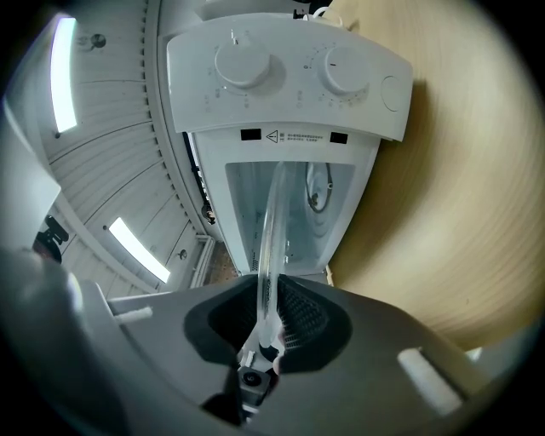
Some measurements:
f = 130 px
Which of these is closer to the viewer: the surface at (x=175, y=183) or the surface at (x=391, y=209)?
The surface at (x=391, y=209)
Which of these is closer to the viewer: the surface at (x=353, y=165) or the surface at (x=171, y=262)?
The surface at (x=353, y=165)
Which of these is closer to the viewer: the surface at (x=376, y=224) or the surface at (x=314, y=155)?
The surface at (x=314, y=155)
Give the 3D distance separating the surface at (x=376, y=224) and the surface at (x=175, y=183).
298.3cm
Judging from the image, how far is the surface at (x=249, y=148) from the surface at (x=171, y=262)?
299.8cm
